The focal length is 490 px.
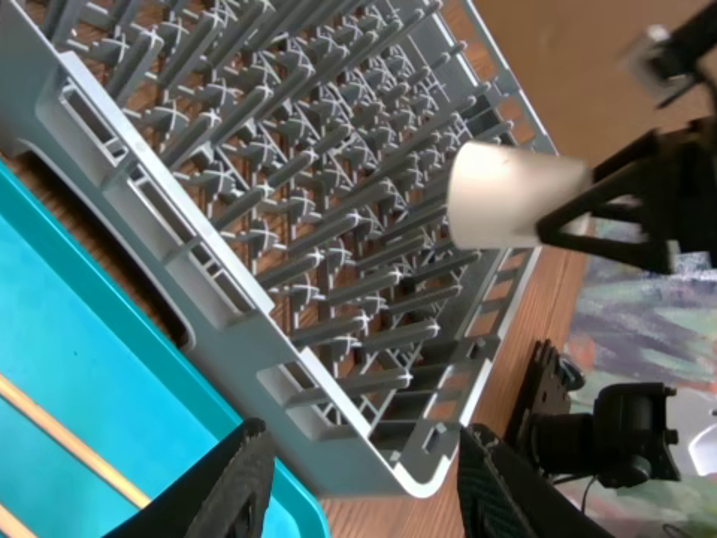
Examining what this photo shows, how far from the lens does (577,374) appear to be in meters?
0.622

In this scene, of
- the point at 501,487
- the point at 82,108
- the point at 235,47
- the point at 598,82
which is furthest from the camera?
the point at 598,82

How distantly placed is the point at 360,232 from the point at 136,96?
209mm

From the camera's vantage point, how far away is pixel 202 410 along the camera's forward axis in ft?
1.048

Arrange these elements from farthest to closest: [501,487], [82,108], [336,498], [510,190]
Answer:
[336,498] > [510,190] > [82,108] > [501,487]

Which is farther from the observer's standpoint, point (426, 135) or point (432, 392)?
point (426, 135)

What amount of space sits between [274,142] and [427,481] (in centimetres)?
29.3

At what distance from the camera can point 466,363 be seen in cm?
40.1

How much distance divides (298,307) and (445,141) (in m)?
0.311

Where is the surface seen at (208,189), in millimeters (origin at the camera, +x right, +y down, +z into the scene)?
(-108, -58, 354)

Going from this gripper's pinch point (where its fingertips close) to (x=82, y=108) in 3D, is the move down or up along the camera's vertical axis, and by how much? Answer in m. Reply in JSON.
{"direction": "up", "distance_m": 0.114}

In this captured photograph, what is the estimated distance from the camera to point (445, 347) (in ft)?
1.448

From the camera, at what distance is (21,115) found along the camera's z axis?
0.859ft

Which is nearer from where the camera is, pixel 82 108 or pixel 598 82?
pixel 82 108

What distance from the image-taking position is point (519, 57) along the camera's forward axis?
81.6 cm

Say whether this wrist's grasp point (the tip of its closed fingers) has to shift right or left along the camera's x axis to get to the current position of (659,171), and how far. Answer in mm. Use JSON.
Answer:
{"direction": "right", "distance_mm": 154}

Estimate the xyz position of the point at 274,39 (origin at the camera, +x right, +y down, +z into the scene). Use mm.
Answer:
(-76, -207, 439)

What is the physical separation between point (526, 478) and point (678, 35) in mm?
271

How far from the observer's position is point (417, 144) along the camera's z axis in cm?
53.9

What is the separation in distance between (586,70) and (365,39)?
473mm

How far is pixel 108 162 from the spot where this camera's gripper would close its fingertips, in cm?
23.1

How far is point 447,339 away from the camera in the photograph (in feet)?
1.455

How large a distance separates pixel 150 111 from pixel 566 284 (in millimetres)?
632

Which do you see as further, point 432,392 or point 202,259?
point 432,392

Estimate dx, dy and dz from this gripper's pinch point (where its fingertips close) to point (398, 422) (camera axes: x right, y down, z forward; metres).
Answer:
(0.031, 0.088, 0.291)

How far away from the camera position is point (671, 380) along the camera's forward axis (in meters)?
1.003

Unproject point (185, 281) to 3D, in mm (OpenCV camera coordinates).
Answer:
(-100, 7, 283)
